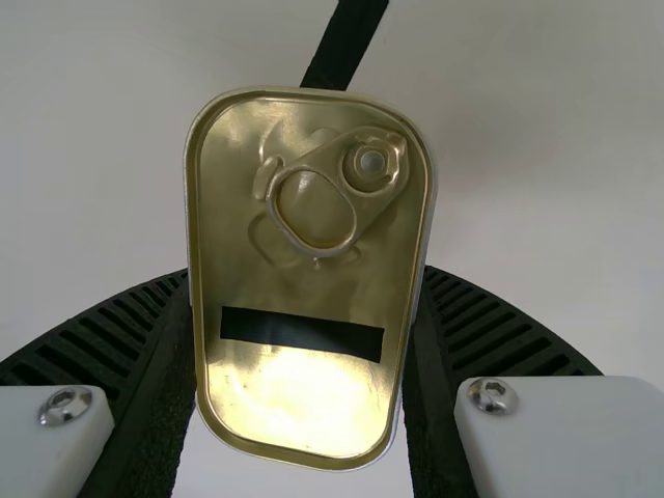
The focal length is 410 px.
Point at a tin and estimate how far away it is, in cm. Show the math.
Pixel: (312, 281)
Edges: (308, 90), (308, 466)
Apparent span = 466 − 90 = 376 px
Physical span ≈ 9.0 cm
Distance = focal length × physical span ÷ apparent span = 410 × 9.0 ÷ 376 = 9.8 cm
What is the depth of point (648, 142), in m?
0.170
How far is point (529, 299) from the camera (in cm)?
18.8
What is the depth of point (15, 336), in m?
0.227
